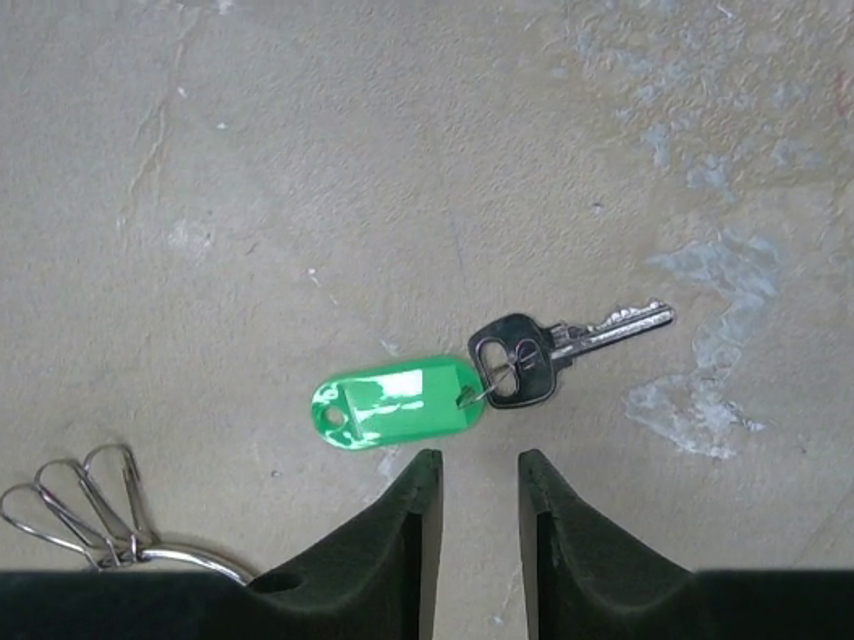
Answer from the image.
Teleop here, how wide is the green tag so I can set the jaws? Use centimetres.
2.1 centimeters.
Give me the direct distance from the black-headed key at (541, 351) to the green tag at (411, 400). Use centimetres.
3.7 centimeters.
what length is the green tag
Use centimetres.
4.9 centimeters.
